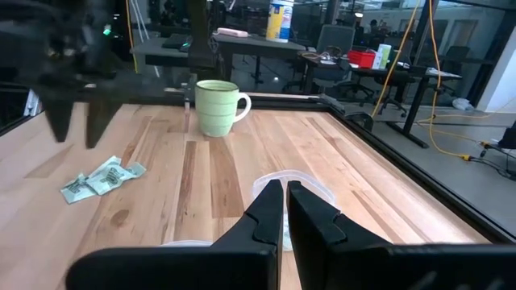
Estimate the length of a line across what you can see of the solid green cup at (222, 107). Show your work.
Actual span ≈ 12.1 cm
Opposite edges: (222, 81), (222, 135)
Apparent span = 135 - 81 = 54 px
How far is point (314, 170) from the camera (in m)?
0.472
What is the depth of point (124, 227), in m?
0.298
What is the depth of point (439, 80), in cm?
297.0
